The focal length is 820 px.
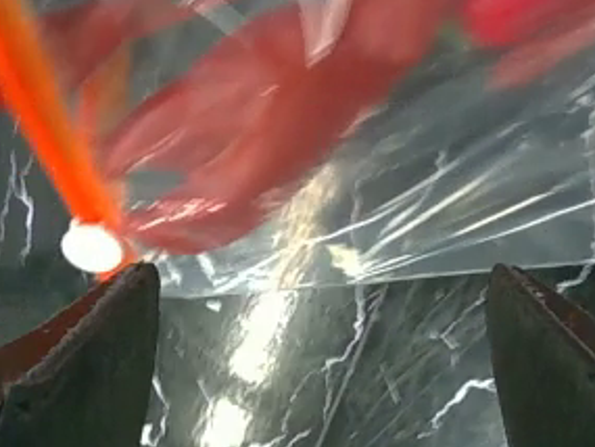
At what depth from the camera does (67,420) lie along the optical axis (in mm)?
102

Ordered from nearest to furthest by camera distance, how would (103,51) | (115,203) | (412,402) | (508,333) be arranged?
(508,333) < (103,51) < (115,203) < (412,402)

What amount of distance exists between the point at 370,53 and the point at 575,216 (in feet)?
0.389

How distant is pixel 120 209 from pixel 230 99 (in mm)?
40

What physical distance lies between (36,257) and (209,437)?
0.105 meters

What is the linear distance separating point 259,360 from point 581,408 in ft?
0.738

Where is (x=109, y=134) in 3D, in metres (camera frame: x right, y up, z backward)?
(-0.043, 0.020, -0.188)

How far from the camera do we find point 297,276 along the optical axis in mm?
307

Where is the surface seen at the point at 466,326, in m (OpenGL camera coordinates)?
(0.059, -0.036, -0.285)

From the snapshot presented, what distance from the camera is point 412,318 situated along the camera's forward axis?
0.292 meters

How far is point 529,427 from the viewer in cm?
12.2

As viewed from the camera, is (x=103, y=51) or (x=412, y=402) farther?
(x=412, y=402)

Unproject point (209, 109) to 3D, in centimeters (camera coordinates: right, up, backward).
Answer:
(-2.0, 2.7, -19.0)

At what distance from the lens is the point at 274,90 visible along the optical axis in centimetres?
18.8

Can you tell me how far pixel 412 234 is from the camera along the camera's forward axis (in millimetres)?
291

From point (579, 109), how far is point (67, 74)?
172 mm

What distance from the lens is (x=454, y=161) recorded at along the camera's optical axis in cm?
28.4

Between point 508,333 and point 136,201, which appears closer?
point 508,333

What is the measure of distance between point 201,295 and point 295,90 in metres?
0.150

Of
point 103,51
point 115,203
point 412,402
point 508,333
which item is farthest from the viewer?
point 412,402

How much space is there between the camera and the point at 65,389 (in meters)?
0.100

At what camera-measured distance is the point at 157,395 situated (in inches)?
13.00
